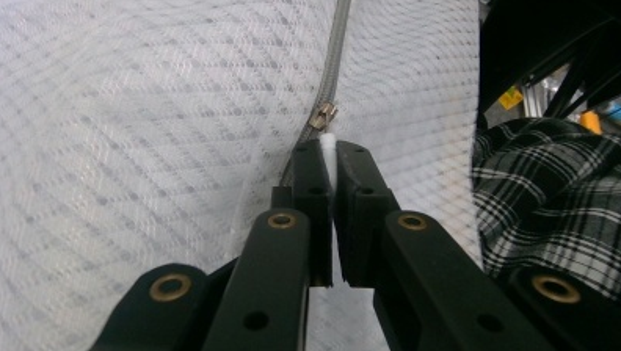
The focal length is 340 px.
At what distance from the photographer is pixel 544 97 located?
136.4cm

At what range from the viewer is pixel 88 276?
102 millimetres

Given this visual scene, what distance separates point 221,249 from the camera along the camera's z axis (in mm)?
115

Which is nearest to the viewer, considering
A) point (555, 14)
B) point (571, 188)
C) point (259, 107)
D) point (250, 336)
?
point (250, 336)

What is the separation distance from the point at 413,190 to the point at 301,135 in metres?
0.06

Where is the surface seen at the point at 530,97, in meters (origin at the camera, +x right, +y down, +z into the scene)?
(0.858, -0.303, 1.335)

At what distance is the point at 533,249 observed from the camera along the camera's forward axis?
0.744 feet

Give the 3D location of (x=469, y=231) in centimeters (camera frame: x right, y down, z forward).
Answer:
(7.2, 2.5, 15.5)

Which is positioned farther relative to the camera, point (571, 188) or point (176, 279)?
point (571, 188)

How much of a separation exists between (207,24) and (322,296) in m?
0.12

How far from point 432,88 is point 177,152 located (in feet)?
0.42

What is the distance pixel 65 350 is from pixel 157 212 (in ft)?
0.15

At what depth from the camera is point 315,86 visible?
13.6 cm

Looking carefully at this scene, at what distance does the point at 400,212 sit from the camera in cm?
7.9

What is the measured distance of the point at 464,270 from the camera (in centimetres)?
6.1

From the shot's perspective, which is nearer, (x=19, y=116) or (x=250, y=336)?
(x=250, y=336)

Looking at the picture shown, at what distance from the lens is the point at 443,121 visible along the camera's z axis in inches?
7.00

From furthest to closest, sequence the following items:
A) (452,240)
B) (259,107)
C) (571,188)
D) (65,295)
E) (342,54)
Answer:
(571,188) > (342,54) > (259,107) > (65,295) > (452,240)

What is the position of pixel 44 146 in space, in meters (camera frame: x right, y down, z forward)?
(-0.089, -0.010, 0.112)

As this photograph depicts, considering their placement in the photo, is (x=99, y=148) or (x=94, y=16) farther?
(x=94, y=16)

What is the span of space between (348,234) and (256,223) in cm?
2.4

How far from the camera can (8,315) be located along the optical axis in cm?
9.5
